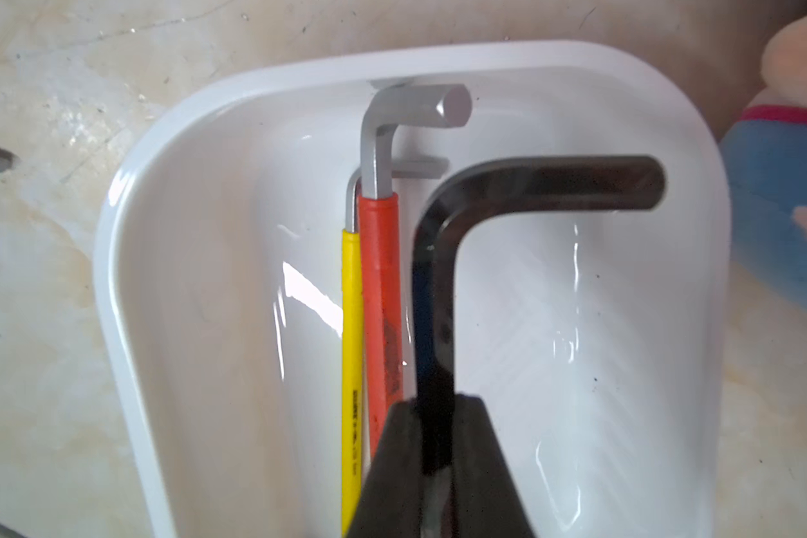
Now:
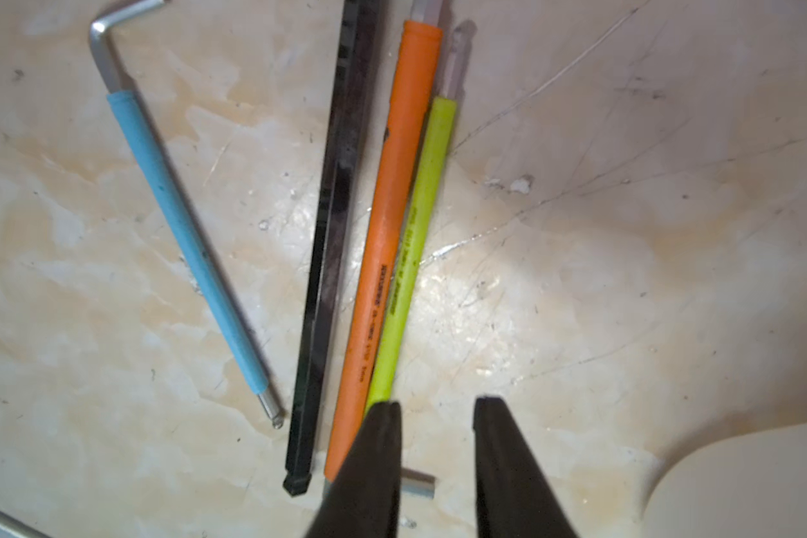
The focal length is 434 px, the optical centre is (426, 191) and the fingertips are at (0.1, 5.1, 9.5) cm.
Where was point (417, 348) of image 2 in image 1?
out of view
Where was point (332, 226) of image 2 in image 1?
out of view
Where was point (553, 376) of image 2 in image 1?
[144, 35]
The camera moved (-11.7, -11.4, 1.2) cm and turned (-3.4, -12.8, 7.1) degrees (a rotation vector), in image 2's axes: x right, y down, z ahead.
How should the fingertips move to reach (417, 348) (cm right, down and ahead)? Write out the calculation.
Same point in image 1: out of view, so can't triangulate
Depth ≈ 16.0 cm
Right of the camera ≈ -0.3 cm
Down from the camera ≈ 5.4 cm
From the fingertips = (right, down, depth) - fingertips = (-0.3, 5.4, 16.0) - (0.1, 5.1, 9.5) = (-0.4, 0.3, 6.5) cm
Between the fingers? no
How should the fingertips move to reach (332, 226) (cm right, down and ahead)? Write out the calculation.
Same point in image 1: out of view, so can't triangulate
Depth ≈ 14.4 cm
Right of the camera = (x - centre x) * depth / focal length = (332 - 426) * 14.4 / 434 = -3.1 cm
Down from the camera = (y - centre y) * depth / focal length = (226 - 191) * 14.4 / 434 = 1.2 cm
From the fingertips = (right, down, depth) - fingertips = (-3.1, 1.2, 14.4) - (0.1, 5.1, 9.5) = (-3.2, -3.9, 4.9) cm
Between the fingers? no
